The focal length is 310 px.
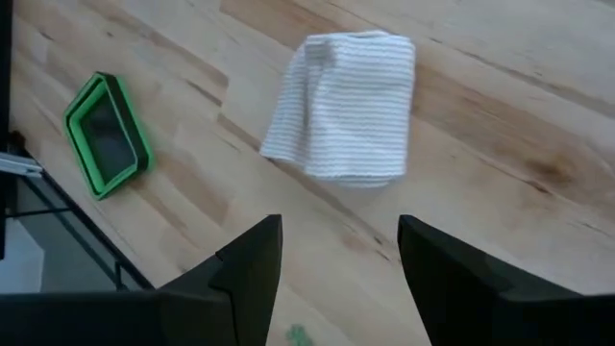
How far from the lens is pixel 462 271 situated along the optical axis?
0.07 meters

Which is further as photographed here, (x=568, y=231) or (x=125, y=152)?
(x=125, y=152)

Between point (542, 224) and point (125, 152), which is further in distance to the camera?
point (125, 152)

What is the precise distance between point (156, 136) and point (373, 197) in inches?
9.31

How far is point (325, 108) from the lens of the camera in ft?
0.57

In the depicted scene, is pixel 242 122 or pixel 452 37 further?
pixel 242 122

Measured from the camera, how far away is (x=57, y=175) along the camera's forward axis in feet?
1.44

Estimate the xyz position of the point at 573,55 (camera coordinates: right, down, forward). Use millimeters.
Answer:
(134, -61, 158)

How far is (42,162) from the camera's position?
0.46 meters

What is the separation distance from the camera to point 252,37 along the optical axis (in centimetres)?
24.7

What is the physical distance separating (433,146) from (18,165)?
1.879ft

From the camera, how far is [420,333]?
0.22 metres

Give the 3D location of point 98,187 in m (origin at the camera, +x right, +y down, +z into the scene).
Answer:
(-0.255, 0.016, 0.366)

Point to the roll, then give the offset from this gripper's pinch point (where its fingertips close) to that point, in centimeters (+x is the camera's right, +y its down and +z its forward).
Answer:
[344,106], offset (0.8, -5.7, 6.6)

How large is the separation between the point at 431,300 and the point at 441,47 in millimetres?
158

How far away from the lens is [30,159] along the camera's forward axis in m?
0.47

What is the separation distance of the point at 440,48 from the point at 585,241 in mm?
135

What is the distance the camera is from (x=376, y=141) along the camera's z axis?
181 millimetres
